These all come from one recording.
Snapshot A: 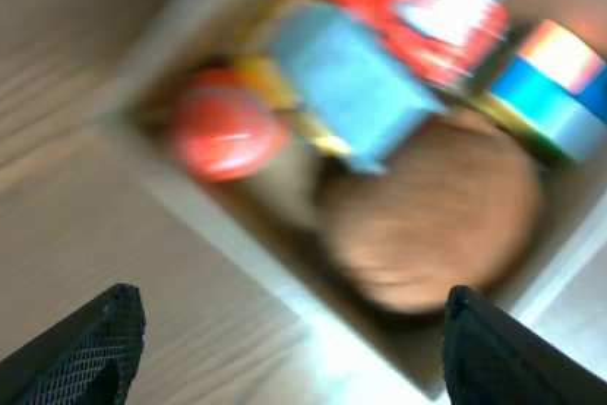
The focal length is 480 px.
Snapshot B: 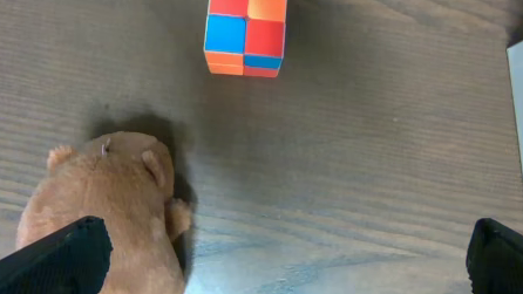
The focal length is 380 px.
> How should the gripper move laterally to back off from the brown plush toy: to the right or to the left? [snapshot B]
Right.
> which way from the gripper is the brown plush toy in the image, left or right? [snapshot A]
Right.
